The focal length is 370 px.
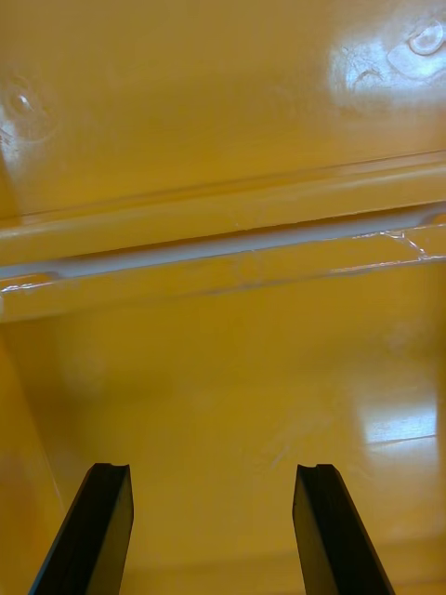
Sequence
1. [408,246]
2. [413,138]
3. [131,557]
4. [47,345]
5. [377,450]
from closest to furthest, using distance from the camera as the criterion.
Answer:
[408,246]
[413,138]
[47,345]
[377,450]
[131,557]

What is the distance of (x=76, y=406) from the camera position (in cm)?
23.9

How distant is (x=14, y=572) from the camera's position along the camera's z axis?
21.1cm

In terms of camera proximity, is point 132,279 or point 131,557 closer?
point 132,279

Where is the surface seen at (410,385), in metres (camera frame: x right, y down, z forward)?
(0.127, 0.057, 0.237)

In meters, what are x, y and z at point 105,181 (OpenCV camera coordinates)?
(-0.060, -0.063, 0.201)

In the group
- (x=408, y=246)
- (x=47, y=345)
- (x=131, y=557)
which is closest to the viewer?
(x=408, y=246)

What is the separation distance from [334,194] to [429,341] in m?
0.141

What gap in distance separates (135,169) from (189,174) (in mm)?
29

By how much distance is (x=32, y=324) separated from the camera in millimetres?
223

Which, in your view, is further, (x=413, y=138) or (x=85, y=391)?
(x=85, y=391)

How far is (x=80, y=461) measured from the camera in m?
0.252

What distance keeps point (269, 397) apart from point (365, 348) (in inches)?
2.68

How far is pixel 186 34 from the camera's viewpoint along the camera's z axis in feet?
0.593

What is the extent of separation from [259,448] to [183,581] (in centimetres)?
13.6

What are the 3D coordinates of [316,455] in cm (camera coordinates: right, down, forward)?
(7.0, 10.9, 25.2)

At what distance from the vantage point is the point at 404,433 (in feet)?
0.811

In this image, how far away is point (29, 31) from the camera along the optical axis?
180mm

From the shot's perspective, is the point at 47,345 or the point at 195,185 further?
the point at 47,345

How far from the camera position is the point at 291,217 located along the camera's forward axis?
0.144 metres

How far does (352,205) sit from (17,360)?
0.212 metres

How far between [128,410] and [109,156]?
0.512 feet

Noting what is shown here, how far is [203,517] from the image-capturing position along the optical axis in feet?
0.873
